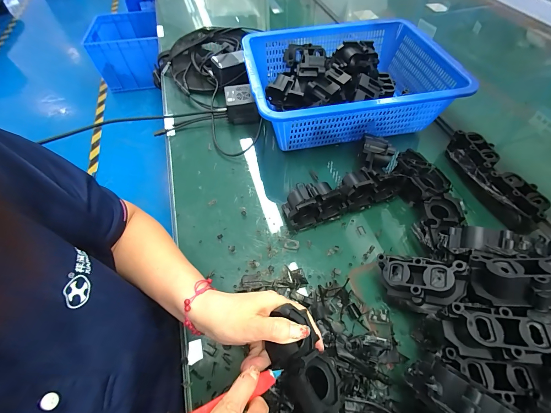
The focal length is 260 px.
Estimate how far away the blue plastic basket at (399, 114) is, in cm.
55.5
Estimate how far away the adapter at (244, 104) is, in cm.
58.6
